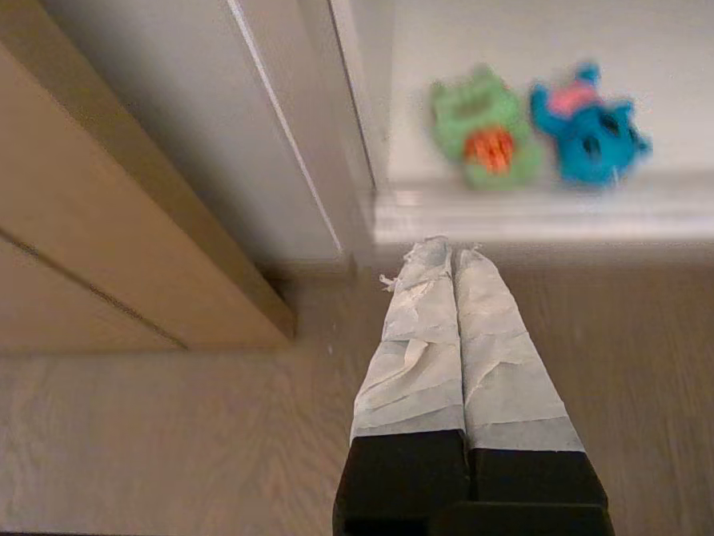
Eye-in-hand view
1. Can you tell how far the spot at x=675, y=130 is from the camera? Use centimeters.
73.6 centimeters
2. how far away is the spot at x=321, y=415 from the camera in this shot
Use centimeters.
72.9 centimeters
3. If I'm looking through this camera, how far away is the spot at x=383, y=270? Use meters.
0.790 meters
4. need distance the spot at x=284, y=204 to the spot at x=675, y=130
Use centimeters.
58.4 centimeters
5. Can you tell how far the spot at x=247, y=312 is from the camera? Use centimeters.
61.5 centimeters
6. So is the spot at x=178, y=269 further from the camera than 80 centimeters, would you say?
no
